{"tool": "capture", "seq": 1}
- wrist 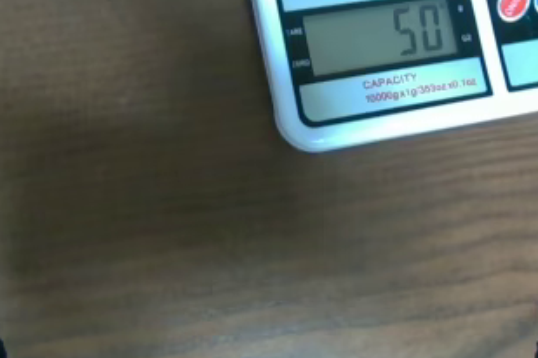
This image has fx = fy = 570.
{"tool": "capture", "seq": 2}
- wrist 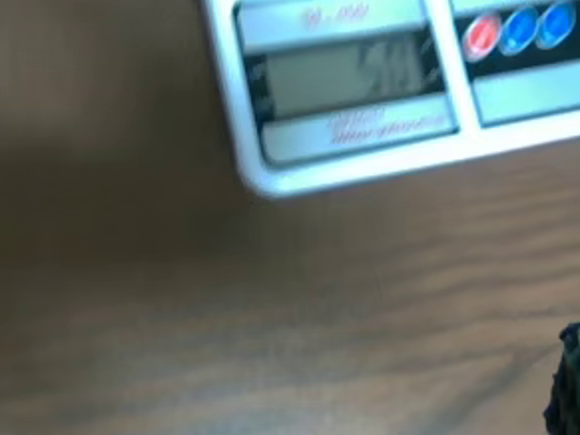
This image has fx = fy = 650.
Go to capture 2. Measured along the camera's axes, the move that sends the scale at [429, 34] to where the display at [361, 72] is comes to 24 millimeters left, 13 millimeters down and 6 millimeters back.
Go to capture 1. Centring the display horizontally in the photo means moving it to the left.
